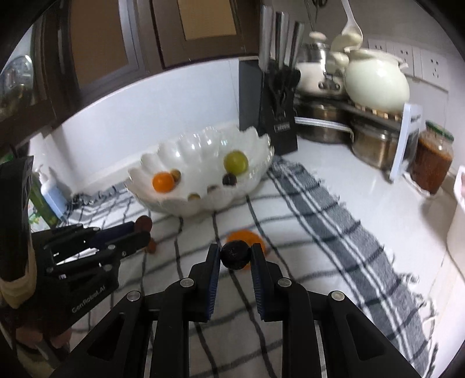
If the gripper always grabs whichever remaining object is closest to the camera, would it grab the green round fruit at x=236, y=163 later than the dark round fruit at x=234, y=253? yes
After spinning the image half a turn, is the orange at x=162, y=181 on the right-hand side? yes
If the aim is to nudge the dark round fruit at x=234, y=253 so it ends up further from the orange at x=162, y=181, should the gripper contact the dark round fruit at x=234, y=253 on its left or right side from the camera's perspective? left
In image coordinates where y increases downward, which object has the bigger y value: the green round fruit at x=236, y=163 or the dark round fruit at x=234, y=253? the dark round fruit
